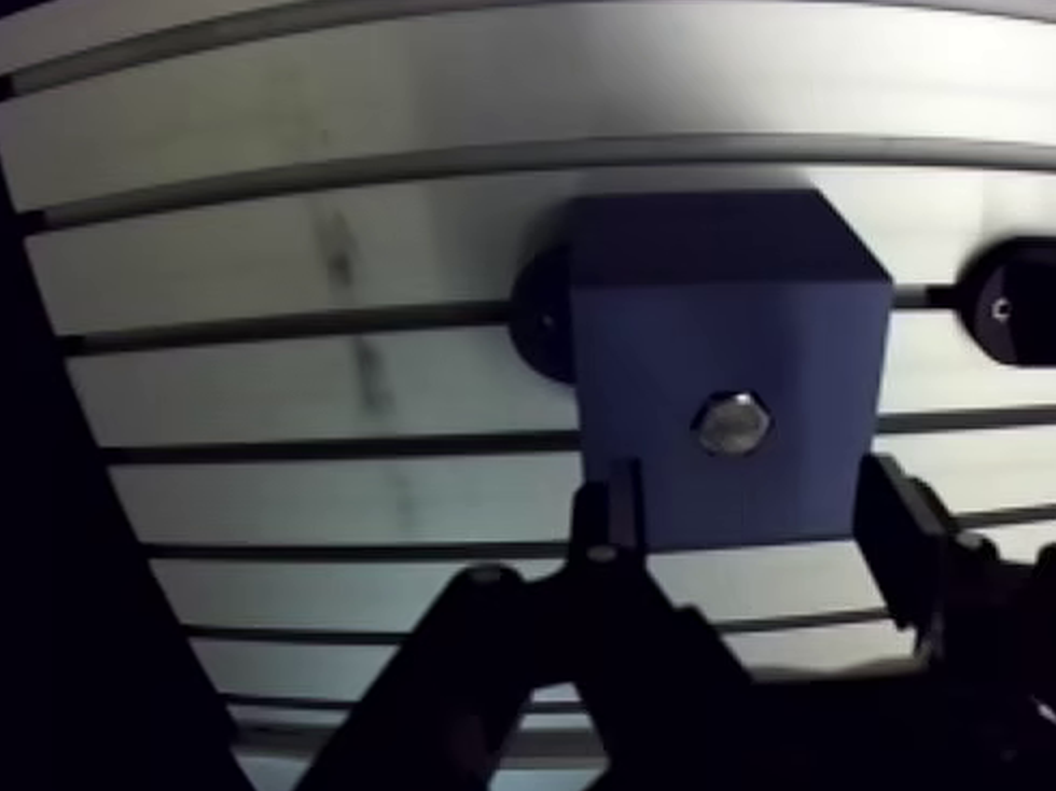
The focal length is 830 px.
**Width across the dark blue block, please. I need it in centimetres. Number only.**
7.3

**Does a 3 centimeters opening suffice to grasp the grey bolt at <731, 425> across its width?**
Yes.

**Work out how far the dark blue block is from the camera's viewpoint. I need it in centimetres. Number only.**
18.3

